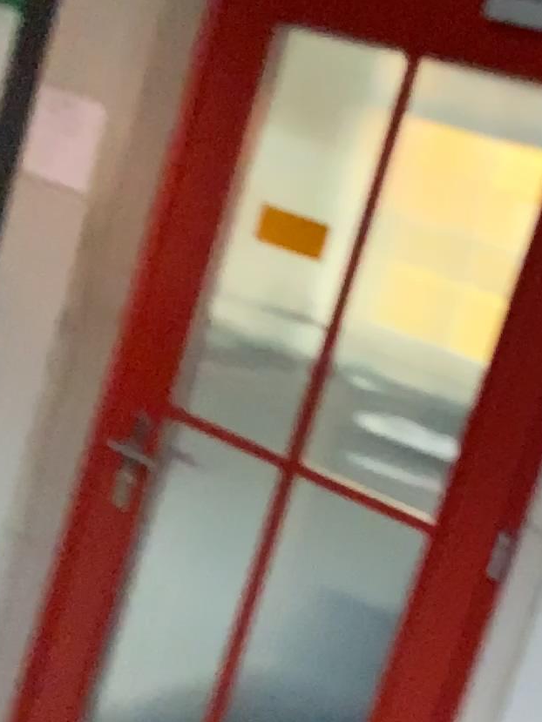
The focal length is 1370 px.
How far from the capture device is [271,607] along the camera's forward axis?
2915 mm

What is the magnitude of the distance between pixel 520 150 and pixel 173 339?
96 cm

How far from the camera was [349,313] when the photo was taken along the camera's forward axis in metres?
2.83

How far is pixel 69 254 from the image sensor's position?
10.7ft

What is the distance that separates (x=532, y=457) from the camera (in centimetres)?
256

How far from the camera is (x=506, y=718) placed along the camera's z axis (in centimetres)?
246

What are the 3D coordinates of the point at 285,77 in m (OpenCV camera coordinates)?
(0.03, -0.60, 3.02)

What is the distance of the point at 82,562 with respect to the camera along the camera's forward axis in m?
3.23

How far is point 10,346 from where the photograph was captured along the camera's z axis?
337 cm

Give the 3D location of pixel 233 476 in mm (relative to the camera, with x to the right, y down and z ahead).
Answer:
(-86, 260, 3088)

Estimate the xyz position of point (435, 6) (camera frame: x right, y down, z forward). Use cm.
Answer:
(33, -71, 281)

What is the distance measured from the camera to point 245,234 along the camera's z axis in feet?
10.00

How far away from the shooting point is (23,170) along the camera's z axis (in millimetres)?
3385
